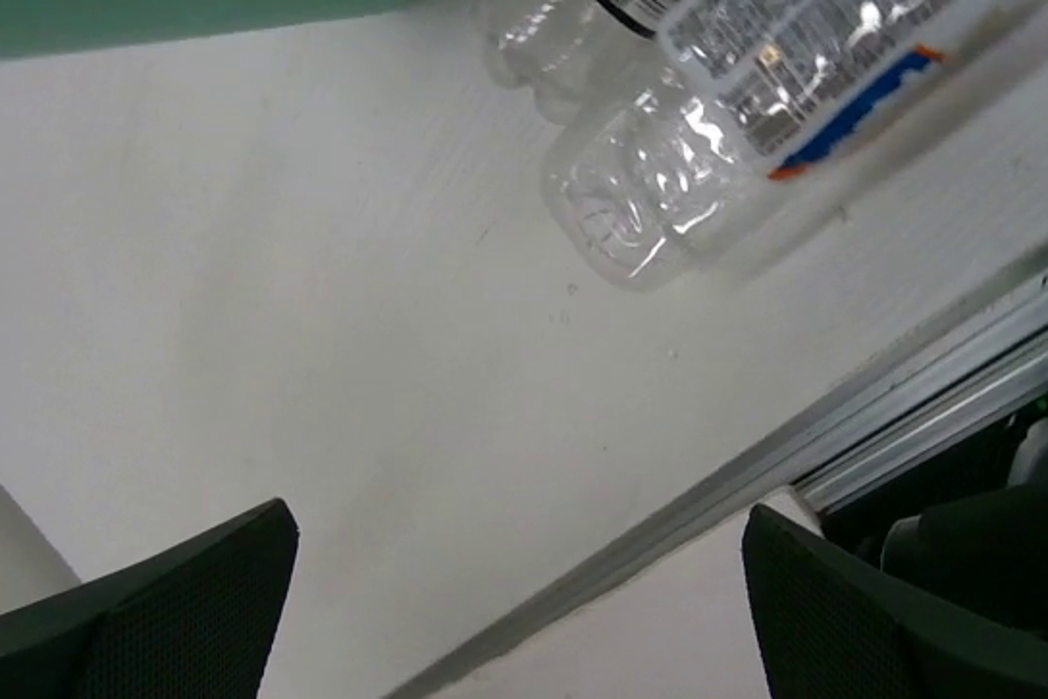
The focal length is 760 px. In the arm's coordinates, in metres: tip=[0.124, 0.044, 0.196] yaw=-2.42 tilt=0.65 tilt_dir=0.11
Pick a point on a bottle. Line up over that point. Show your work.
Bottle: at (794, 56)
Where the gripper would land: (794, 269)
Error right in the picture ≈ 0.006 m
Error up in the picture ≈ 0.076 m
Picture right, in the arm's axes = (cos(yaw), sin(yaw)) = (cos(-2.42), sin(-2.42)) = (-0.751, -0.661)
Picture up, in the arm's axes = (-sin(yaw), cos(yaw)) = (0.661, -0.751)
Move = error right × picture right + error up × picture up = 0.006 × (-0.751, -0.661) + 0.076 × (0.661, -0.751) = (0.046, -0.061) m
Target = tip + move = (0.124, 0.044) + (0.046, -0.061) = (0.170, -0.017) m
Length of the move = √(0.046² + (-0.061)²) = 0.076 m
Lined up to begin with (within 0.02 m)? 0.076 ≥ 0.02, so no
